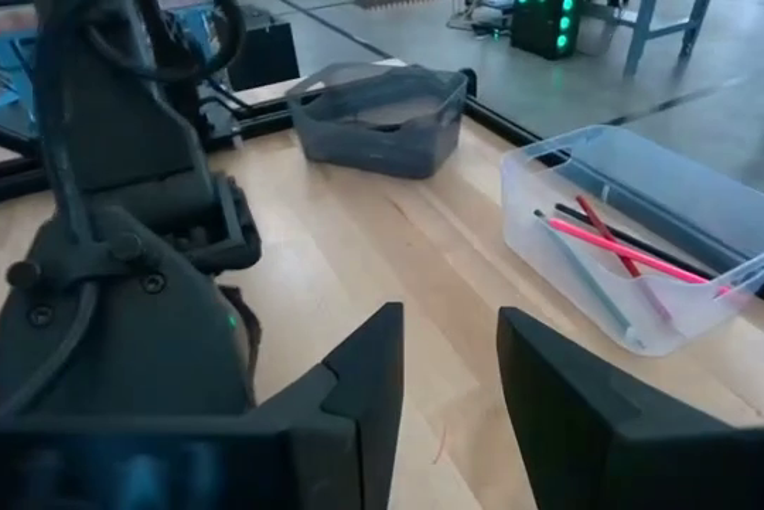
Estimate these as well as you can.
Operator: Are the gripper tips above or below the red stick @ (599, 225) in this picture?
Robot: below
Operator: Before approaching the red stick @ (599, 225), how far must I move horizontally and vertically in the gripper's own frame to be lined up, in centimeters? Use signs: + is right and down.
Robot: [+17.1, +7.3]
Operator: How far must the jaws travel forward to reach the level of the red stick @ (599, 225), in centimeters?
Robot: 31.2
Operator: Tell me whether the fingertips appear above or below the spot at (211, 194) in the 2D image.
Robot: below
